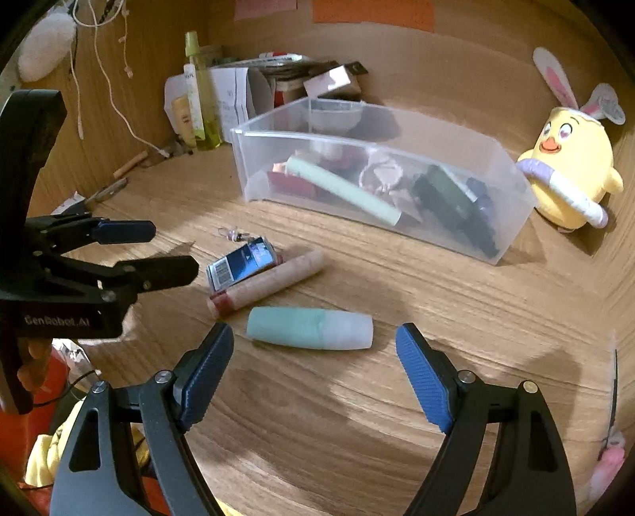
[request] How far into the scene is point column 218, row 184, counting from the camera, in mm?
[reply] 272 millimetres
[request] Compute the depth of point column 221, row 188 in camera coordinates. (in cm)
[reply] 26.4 centimetres
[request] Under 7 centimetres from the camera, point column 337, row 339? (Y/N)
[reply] N
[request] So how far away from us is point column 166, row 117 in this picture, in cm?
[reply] 37.1 centimetres
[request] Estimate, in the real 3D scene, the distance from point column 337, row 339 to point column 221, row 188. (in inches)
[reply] 8.8 inches
